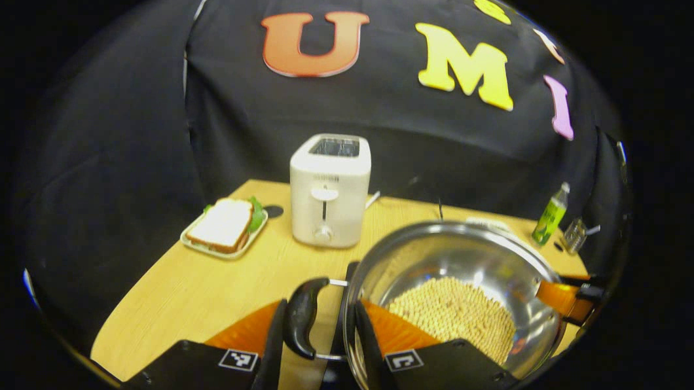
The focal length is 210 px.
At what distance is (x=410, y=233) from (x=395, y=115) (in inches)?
16.37

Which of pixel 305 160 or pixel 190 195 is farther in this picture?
pixel 190 195

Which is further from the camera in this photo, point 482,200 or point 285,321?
point 482,200

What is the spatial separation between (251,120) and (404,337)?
61.9cm

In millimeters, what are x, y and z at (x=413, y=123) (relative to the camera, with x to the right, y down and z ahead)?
(181, -220, 515)

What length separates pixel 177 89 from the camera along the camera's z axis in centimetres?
39.9

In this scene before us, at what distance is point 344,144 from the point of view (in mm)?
379

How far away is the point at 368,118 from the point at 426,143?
175 millimetres

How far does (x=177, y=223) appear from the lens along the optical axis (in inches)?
20.04

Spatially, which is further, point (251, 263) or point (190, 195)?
point (190, 195)

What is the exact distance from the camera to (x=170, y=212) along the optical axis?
1.577ft

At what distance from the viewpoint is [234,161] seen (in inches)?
22.65

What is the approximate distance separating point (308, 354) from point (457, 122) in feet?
2.141

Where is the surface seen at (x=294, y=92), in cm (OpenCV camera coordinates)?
(-13.1, -31.3, 48.4)

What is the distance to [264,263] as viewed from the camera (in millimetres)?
283

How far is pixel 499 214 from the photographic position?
59.9 cm

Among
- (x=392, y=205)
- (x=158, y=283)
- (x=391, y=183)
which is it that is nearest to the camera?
(x=158, y=283)

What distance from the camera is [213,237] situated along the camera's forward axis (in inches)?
10.86

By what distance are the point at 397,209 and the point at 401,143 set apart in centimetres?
20.7

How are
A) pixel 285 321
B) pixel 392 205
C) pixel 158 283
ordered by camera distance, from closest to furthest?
pixel 285 321 < pixel 158 283 < pixel 392 205

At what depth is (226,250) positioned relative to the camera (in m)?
0.276

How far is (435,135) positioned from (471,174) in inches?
7.28

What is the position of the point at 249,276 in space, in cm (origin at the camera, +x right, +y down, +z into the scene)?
(-13.9, 13.2, 25.5)
